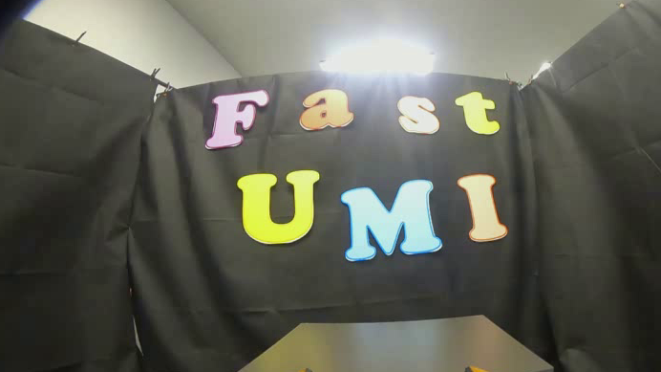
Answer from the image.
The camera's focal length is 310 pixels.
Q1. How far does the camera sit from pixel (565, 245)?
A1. The depth is 83.6 cm.

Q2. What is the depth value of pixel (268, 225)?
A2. I'd say 116.5 cm.

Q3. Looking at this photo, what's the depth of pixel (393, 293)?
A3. 101.6 cm or so.

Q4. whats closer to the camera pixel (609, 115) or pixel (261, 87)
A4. It looks like pixel (609, 115) is nearer.

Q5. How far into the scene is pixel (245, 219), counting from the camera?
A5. Roughly 117.6 cm.

